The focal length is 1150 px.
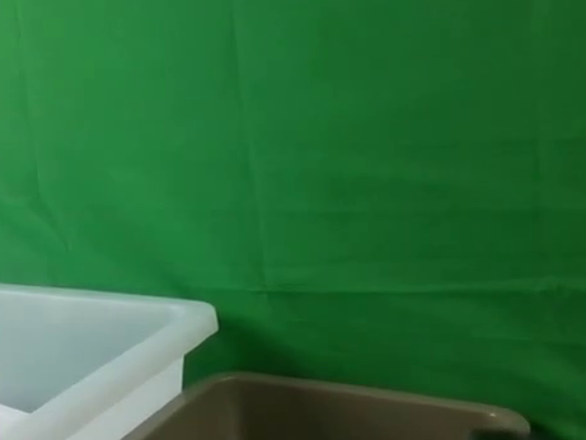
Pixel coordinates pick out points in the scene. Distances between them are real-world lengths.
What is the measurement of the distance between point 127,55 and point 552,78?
0.289 m

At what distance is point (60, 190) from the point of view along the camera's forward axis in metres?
0.867

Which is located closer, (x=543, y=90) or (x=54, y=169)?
(x=543, y=90)

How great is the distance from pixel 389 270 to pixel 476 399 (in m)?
0.102

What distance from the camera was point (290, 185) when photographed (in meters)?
0.792

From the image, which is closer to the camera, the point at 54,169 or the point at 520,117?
the point at 520,117

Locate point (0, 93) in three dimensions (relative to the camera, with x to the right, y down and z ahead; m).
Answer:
(-0.223, -0.097, 0.863)

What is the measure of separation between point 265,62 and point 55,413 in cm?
27.4

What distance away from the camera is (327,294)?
0.804 meters

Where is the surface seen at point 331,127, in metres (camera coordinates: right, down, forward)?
(0.025, -0.061, 0.768)

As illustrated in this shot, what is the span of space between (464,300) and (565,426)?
10.0 cm

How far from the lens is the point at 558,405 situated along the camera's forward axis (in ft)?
2.509

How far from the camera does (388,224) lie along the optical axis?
2.538 feet

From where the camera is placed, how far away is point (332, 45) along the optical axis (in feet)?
2.466

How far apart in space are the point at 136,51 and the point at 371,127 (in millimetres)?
178

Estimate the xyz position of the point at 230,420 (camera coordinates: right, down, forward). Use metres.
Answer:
(-0.044, 0.143, 0.821)

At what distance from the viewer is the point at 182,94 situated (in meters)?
0.803

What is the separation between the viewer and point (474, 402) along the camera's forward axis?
0.785m

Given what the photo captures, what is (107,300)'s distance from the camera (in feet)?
2.782

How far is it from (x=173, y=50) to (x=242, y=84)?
56mm
